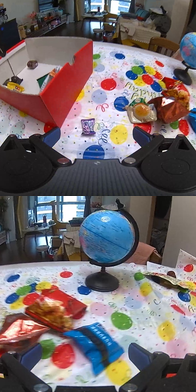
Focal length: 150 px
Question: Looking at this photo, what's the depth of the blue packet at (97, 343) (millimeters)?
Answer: 213 mm.

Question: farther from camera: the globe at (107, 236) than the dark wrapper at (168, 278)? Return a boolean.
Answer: False

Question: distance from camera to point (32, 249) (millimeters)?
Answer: 3117 mm.

